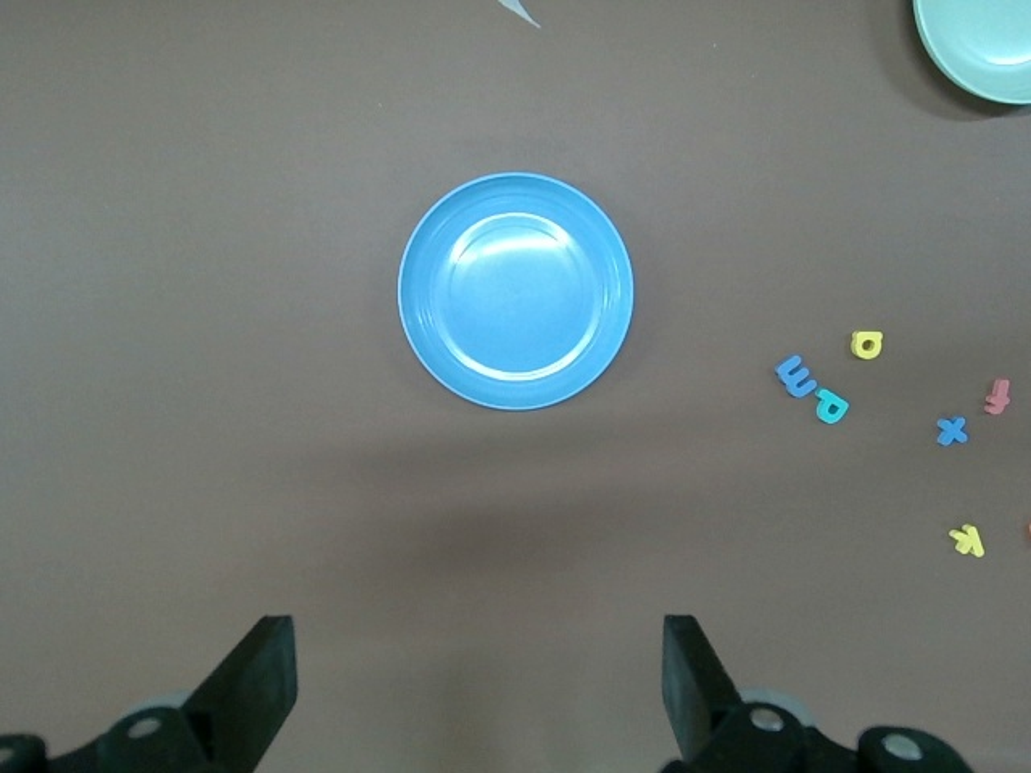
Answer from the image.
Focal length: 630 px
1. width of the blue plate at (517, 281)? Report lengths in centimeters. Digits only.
19.6
